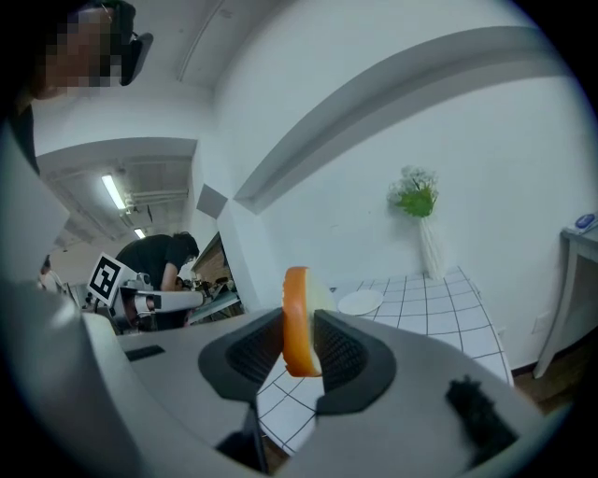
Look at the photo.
Prompt: dist point x=236, y=299 to the orange-brown crust located at x=300, y=321? Measure in inches. Return JSON.
Response: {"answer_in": 51.2}

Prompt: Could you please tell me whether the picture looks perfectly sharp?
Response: No, the picture looks somewhat soft and slightly blurry.

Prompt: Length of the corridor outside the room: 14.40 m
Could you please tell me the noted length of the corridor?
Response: It is 14.40 m.

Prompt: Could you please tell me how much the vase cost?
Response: Sorry, the photo can't show that.

Prompt: Can you tell if the orange-brown crust located at x=300, y=321 is more than 2 inches away from the camera? Return JSON.
Response: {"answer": true}

Prompt: Would you say point x=209, y=253 sits under 60 inches away from the camera? Return JSON.
Response: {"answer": false}

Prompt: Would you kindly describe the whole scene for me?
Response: A dark two-fingered gripper holds a piece of food with an orange-brown edge in a white-walled room. Beyond it is a white tiled surface with a plate and a vase of greenery and pale flowers. On the left, a person in dark clothing is bending over in the background, and part of another person, with a blurred-out face, is near the camera.

